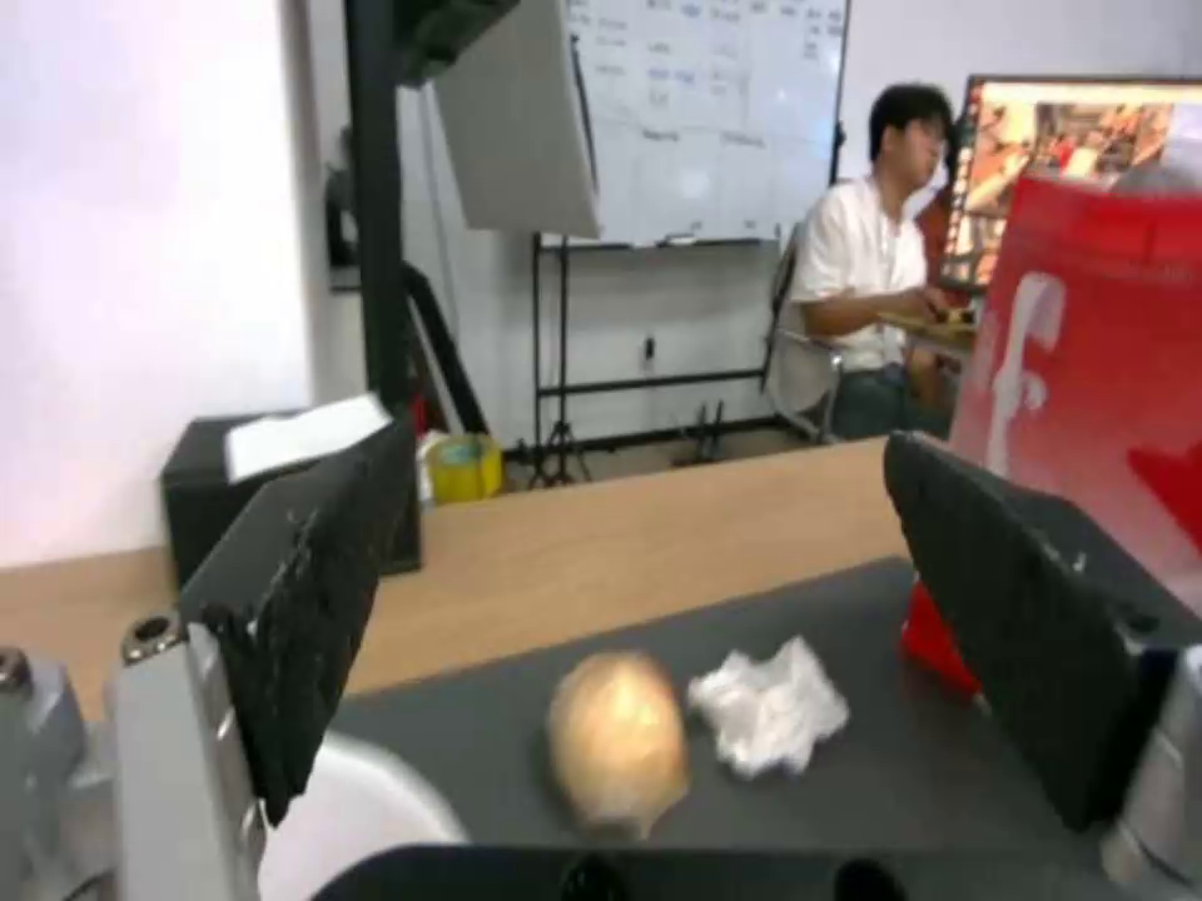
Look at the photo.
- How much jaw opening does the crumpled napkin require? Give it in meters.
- 0.085 m
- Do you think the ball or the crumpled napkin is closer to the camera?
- the ball
